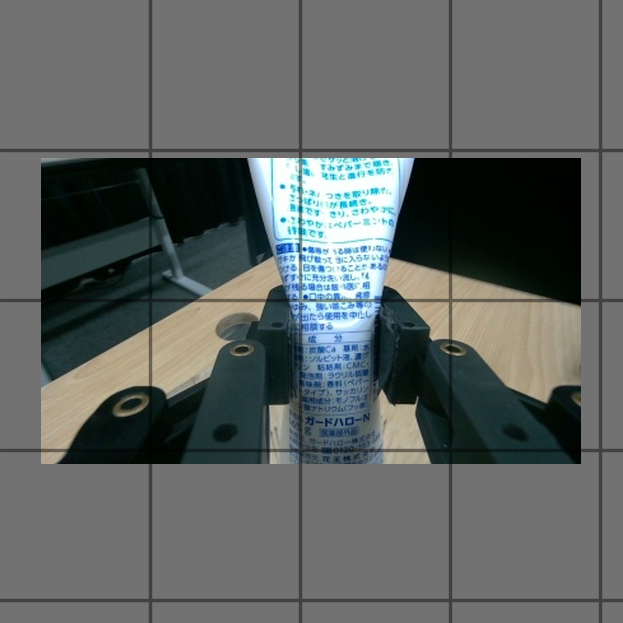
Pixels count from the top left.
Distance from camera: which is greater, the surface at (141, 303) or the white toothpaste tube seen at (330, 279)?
That's the surface at (141, 303).
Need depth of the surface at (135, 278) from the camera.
It's roughly 179.4 centimeters from the lens.
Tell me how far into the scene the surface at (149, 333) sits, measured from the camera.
I'd say 31.6 centimeters.
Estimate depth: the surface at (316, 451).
Estimated at 9.5 centimeters.
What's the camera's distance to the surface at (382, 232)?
Around 8.8 centimeters.
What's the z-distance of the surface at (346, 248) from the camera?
8.8 centimeters or so.
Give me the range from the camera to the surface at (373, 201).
I'd estimate 8.6 centimeters.
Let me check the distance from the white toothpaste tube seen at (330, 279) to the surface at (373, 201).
approx 2.8 centimeters
